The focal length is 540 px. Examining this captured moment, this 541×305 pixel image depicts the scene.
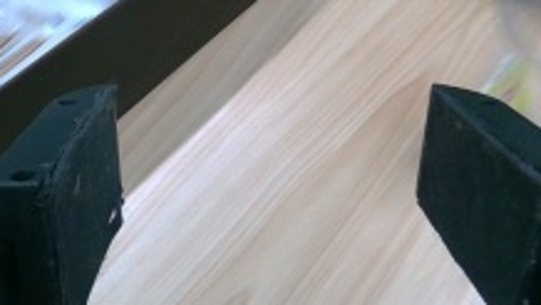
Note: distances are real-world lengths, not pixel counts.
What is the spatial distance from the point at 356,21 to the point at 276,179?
114mm

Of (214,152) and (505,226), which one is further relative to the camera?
(214,152)

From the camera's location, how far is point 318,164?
0.247 meters

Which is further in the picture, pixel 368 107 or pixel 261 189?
pixel 368 107

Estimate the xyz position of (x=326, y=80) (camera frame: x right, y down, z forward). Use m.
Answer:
(0.028, -0.037, 0.275)

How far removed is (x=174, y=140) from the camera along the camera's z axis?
0.816 feet

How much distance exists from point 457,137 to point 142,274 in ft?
0.492

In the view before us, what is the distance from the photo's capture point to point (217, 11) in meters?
0.273

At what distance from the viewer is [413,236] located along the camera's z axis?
0.231m

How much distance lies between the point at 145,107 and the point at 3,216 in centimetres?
19.0

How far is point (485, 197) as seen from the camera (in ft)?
0.298

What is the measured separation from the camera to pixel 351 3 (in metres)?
0.309

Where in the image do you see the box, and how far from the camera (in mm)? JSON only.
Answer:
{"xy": [120, 28], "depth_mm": 217}

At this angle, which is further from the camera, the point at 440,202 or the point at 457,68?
the point at 457,68

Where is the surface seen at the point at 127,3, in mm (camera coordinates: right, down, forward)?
(-58, -60, 213)

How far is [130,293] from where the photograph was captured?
208mm

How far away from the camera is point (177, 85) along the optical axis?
0.267 metres

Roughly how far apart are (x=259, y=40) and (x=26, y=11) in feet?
0.390
